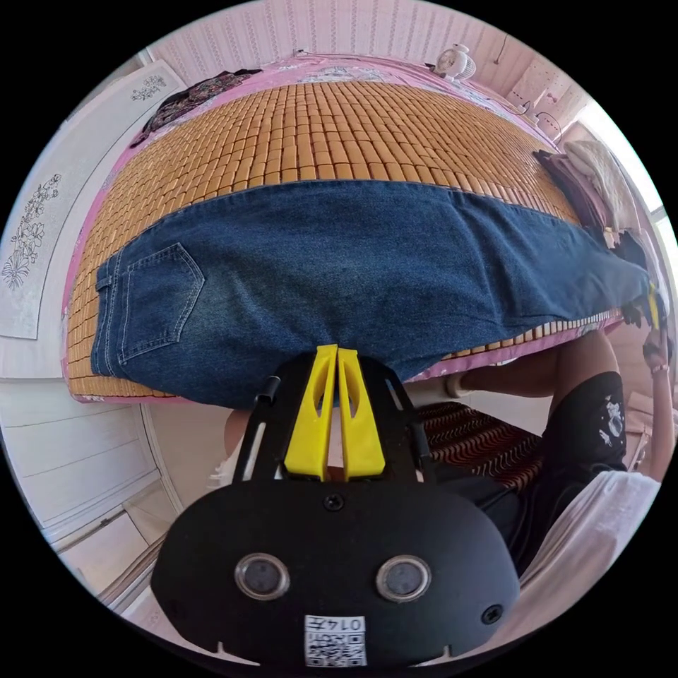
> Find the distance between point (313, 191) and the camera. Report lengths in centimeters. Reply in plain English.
Seen from the camera, point (313, 191) lies at a depth of 17.0 centimeters.
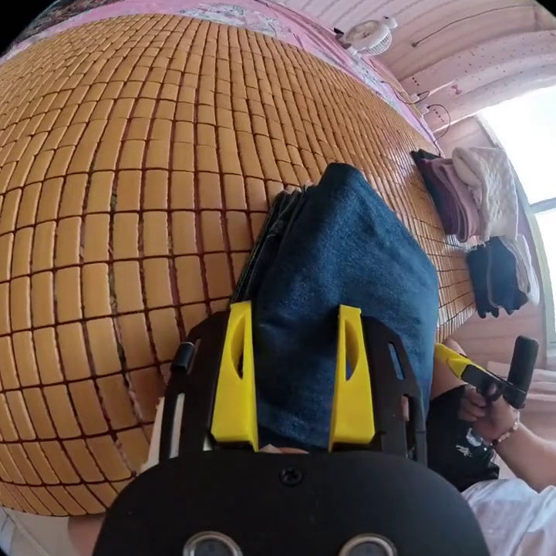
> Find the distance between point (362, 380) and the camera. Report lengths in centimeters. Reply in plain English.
Seen from the camera, point (362, 380) lies at a depth of 7.1 centimeters.
